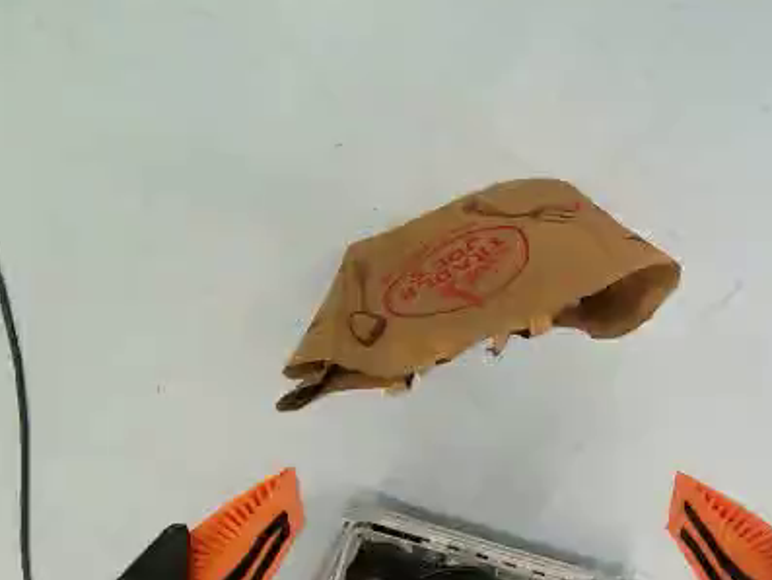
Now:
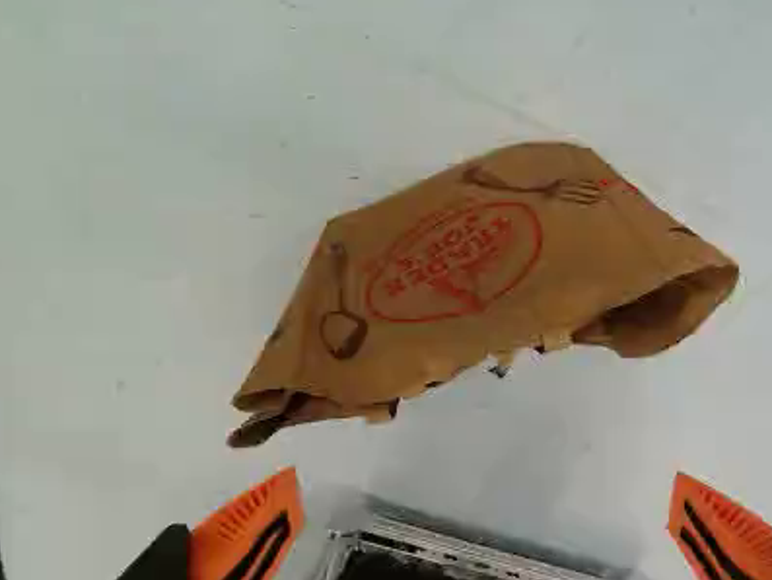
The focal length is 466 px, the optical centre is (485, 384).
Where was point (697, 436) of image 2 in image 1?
[675, 435]
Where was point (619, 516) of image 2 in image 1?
[608, 512]
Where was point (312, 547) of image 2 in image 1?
[320, 540]
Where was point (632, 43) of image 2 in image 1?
[603, 100]
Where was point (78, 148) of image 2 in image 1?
[139, 185]
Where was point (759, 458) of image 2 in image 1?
[733, 455]
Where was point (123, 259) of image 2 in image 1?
[170, 279]
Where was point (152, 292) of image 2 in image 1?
[194, 307]
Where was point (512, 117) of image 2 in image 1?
[505, 160]
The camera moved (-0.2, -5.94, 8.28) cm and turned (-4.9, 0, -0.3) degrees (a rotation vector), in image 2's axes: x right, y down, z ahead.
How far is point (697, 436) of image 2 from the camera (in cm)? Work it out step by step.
Same point in image 1: (675, 435)
Lens distortion: small
Without the rotation = (675, 435) rotated by (4.9, 0, 0.3) degrees = (674, 396)
Shift in y = 396 - 436 = -40 px
Pixels from centre = 396 - 384 = 12 px
Depth = (focal length * move down - pixels from centre * move ahead) / shift = (466 * (-5.94) - 12 * 8.28) / (-40) = (-2768.04 - 99.36) / (-40) = -2867.4 / (-40) = 71.7 cm
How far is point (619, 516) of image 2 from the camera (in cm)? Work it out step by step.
Same point in image 1: (608, 512)
Lens distortion: small
Without the rotation = (608, 512) rotated by (4.9, 0, 0.3) degrees = (605, 471)
Shift in y = 471 - 516 = -45 px
Pixels from centre = 471 - 384 = 87 px
Depth = (focal length * move down - pixels from centre * move ahead) / shift = (466 * (-5.94) - 87 * 8.28) / (-45) = (-2768.04 - 720.36) / (-45) = -3488.4 / (-45) = 77.5 cm
